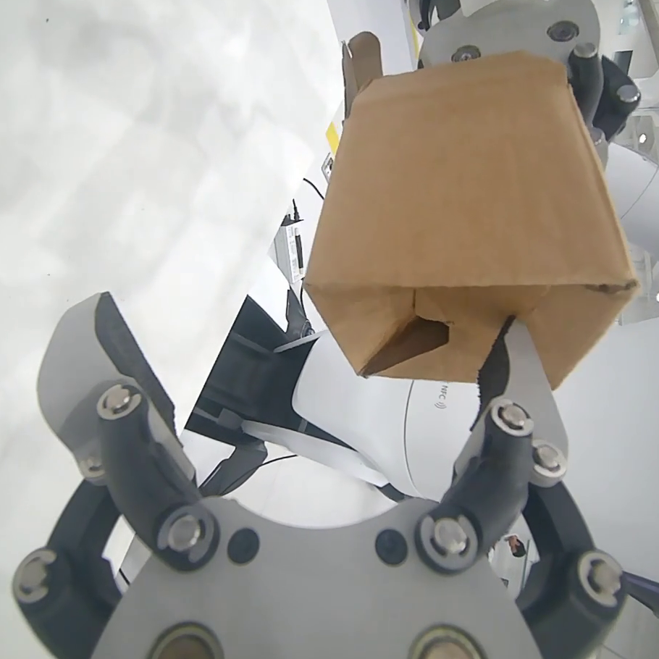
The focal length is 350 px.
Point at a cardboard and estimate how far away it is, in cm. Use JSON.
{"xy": [469, 207], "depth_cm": 9.4}
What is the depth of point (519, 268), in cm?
8.3
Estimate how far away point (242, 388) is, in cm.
81.1
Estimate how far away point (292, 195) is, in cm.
49.7
